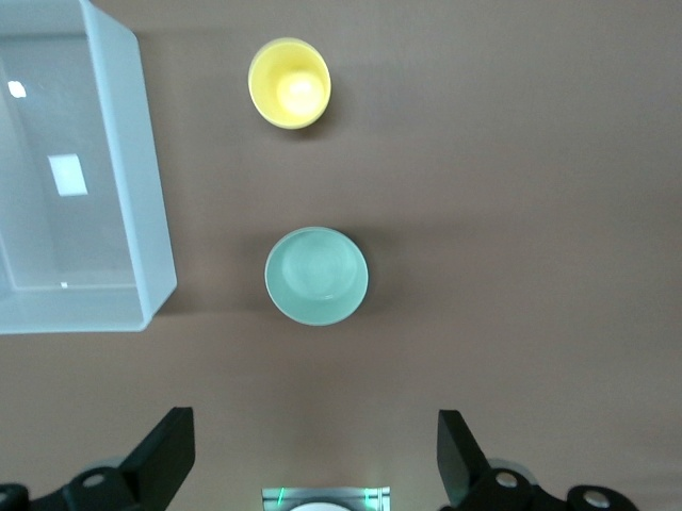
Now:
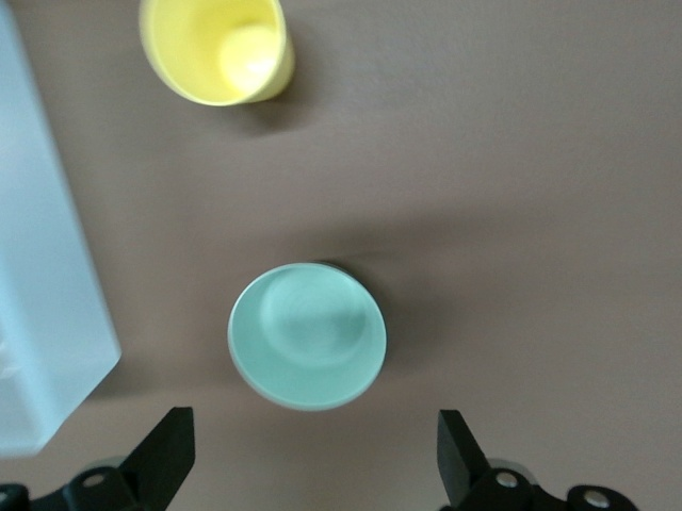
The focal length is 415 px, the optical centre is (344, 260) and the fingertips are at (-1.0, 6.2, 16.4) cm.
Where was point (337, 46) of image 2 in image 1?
[355, 92]
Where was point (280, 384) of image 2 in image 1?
[291, 308]
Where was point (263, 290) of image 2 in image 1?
[288, 244]
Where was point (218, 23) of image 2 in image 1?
[283, 67]
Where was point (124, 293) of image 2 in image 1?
[186, 239]
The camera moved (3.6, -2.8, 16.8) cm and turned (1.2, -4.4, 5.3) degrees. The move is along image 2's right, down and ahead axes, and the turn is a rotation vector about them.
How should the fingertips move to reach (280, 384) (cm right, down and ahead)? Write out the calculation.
In image 1: (291, 308)
Lens distortion: small
Corrected for the turn = (291, 308) rotated by (-1.2, 4.4, -5.3) degrees = (328, 320)
Parallax in y = 320 - 384 = -64 px
Pixels from centre = 320 - 260 = 60 px
Depth = (focal length * move down - pixels from centre * move ahead) / parallax = (415 * (-2.8) - 60 * 16.8) / (-64) = (-1162 - 1008) / (-64) = -2170 / (-64) = 33.9 cm
Right of the camera ~ -5.2 cm
Down from the camera ~ 10.3 cm
Offset = (right, down, depth) - fingertips = (-5.2, 10.3, 33.9) - (-1.0, 6.2, 16.4) = (-4.2, 4.1, 17.5) cm
If I closed now, would that point be between the fingertips? no
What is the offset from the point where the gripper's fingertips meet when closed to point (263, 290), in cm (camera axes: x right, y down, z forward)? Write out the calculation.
In image 1: (288, 244)
Lens distortion: small
Corrected for the turn = (288, 244) rotated by (-1.2, 4.4, -5.3) degrees = (319, 257)
Parallax in x = 319 - 263 = 56 px
Pixels from centre = 319 - 344 = -25 px
Depth = (focal length * move right - pixels from centre * move ahead) / parallax = (415 * 3.6 - (-25) * 16.8) / 56 = (1494 - (-420)) / 56 = 1914 / 56 = 34.2 cm
Right of the camera = (x - centre x) * depth / focal length = (263 - 344) * 34.2 / 415 = -6.7 cm
Down from the camera = (y - centre y) * depth / focal length = (290 - 260) * 34.2 / 415 = 2.5 cm
Offset = (right, down, depth) - fingertips = (-6.7, 2.5, 34.2) - (-1.0, 6.2, 16.4) = (-5.7, -3.7, 17.8) cm
If I closed now, would that point be between the fingertips? no
